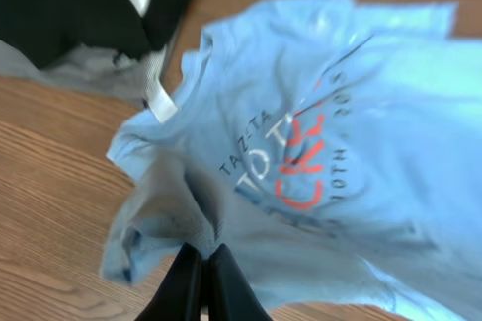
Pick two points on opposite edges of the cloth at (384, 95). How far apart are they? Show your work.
Physical size ≈ 28.5 cm
Edges: (317, 229), (431, 4)
Size in pixels = sqrt((431 - 317)^2 + (229 - 4)^2) = 252 px
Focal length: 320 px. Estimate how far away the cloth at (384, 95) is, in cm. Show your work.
Depth = focal length * physical size / size in pixels = 320 * 28.5 / 252 = 36.2 cm
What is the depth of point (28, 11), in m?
0.310
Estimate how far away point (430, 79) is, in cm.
34.1
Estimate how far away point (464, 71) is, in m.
0.341
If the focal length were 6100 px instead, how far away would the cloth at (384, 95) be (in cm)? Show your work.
Depth = focal length * physical size / size in pixels = 6100 * 28.5 / 252 = 689.9 cm
